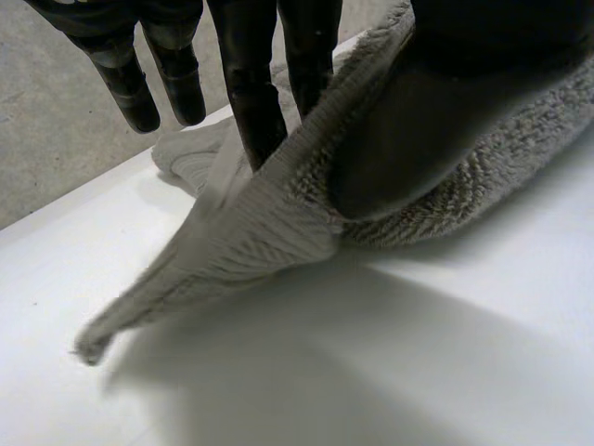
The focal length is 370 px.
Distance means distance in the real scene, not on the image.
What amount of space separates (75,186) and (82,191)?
4.5cm

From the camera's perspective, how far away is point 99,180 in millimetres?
542

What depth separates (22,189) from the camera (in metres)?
0.521

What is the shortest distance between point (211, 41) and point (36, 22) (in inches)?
10.16

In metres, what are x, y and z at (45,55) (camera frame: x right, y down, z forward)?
(-0.356, -0.241, 0.510)

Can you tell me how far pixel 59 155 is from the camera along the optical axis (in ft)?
1.777

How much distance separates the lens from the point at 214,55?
65.6 centimetres

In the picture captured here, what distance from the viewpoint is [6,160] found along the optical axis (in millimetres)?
505

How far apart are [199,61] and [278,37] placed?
181mm

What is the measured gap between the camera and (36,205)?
21.01 inches

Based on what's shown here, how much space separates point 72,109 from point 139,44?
0.149 m

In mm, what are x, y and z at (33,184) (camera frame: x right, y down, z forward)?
(-386, -61, 528)

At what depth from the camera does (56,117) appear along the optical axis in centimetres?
53.0

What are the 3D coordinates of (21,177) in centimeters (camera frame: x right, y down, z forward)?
(-39.7, -7.1, 51.9)

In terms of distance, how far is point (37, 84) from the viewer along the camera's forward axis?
0.510 m

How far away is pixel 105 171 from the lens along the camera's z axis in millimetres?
579
